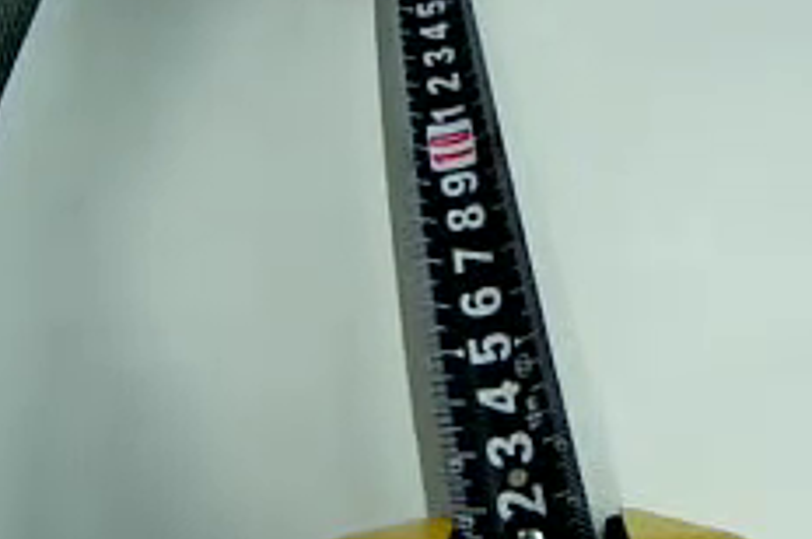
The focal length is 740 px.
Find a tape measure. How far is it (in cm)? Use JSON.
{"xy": [481, 362], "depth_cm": 13.8}
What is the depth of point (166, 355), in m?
0.150
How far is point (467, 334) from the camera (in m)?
0.141
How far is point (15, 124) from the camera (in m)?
0.198
